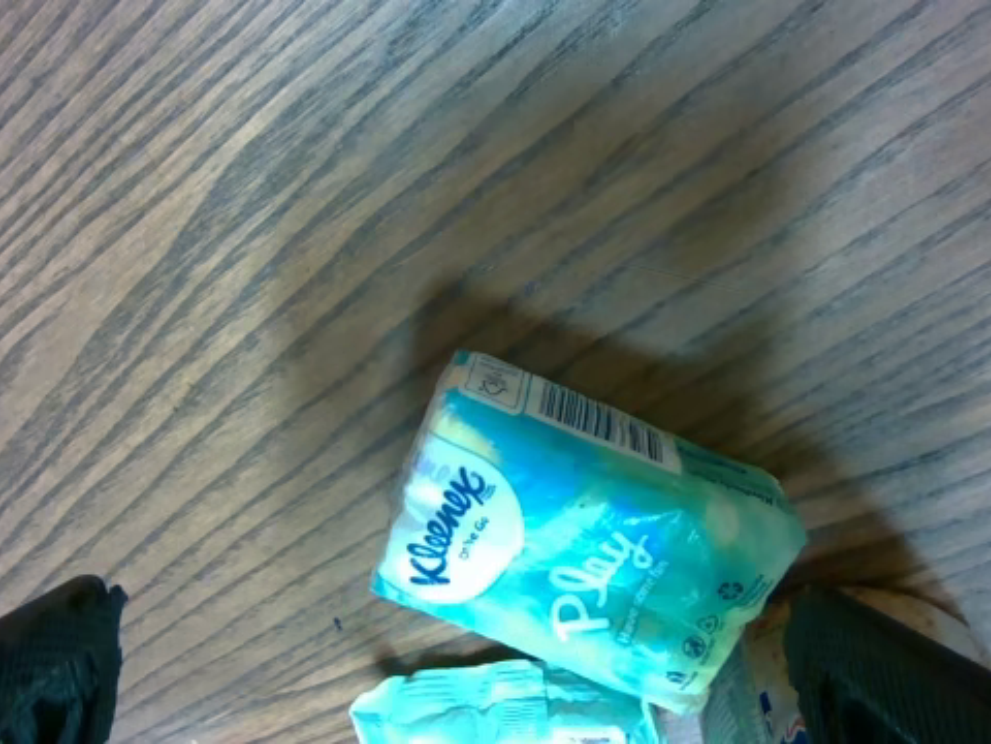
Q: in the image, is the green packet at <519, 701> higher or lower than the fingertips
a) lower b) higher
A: a) lower
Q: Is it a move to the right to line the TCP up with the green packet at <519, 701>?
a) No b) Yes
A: b) Yes
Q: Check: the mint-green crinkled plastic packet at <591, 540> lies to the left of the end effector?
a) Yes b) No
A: b) No
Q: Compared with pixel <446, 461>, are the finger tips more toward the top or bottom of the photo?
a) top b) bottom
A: b) bottom
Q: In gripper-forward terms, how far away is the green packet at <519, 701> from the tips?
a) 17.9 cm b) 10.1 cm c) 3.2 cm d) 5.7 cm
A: d) 5.7 cm
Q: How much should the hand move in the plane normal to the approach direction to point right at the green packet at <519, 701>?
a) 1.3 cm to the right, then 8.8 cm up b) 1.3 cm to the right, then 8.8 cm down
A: b) 1.3 cm to the right, then 8.8 cm down
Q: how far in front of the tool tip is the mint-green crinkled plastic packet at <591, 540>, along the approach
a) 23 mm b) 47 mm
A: a) 23 mm
